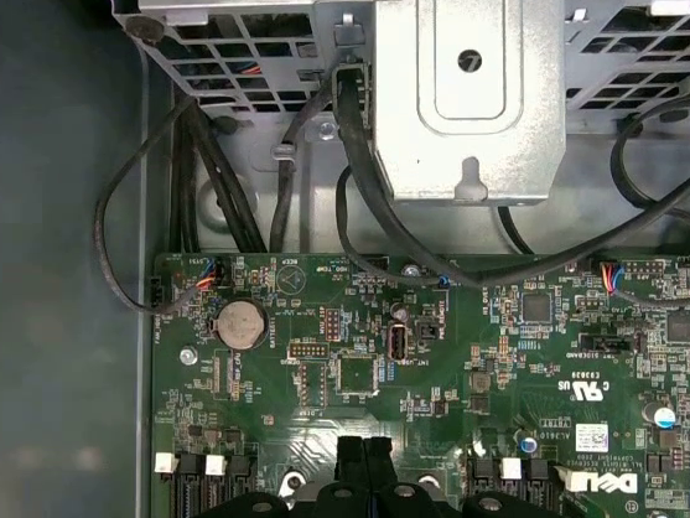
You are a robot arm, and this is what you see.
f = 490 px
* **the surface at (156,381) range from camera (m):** 0.209
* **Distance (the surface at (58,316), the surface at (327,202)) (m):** 0.118
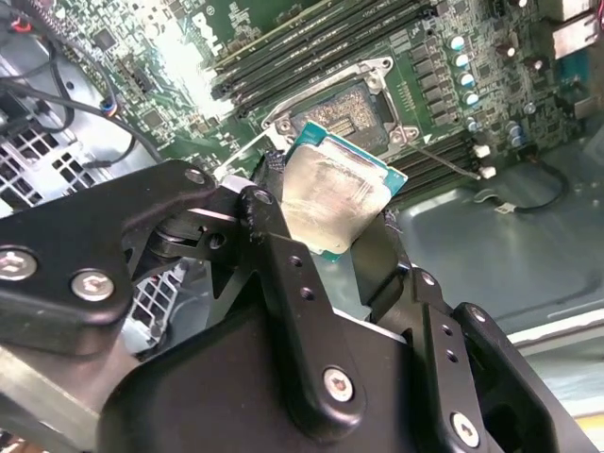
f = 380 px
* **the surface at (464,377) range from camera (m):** 0.081
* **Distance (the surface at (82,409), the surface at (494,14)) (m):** 0.285
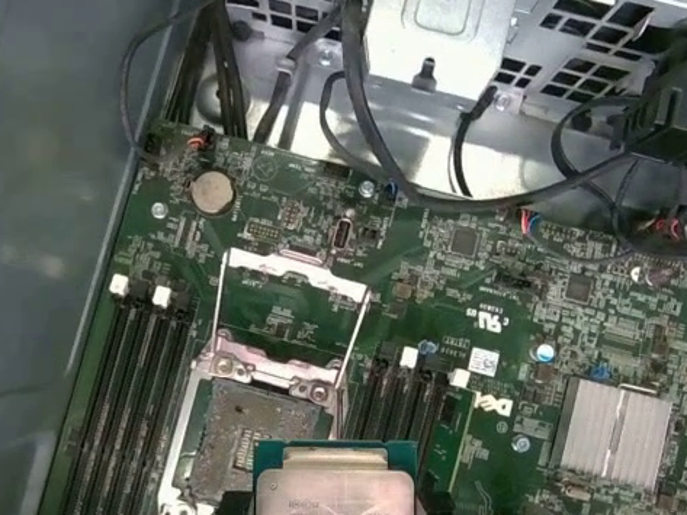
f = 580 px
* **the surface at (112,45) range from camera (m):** 0.229
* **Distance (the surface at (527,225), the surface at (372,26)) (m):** 0.115
